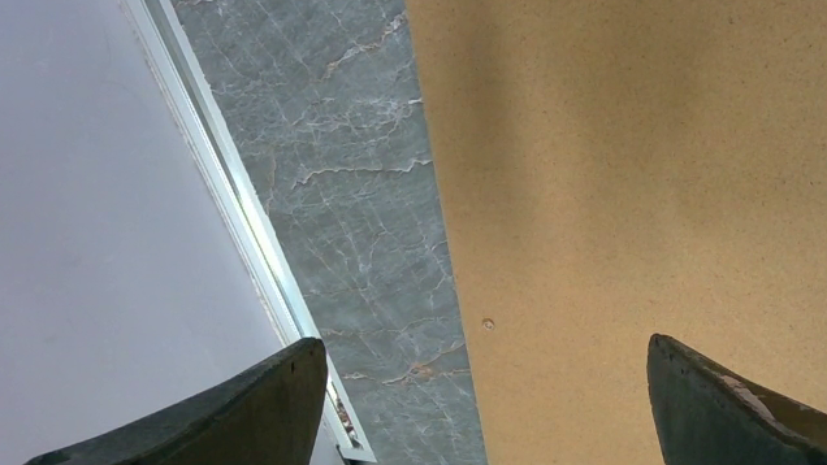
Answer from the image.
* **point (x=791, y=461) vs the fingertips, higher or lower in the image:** lower
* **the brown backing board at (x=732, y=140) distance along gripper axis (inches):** 2
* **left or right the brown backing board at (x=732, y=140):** right
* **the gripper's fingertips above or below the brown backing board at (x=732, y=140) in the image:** below
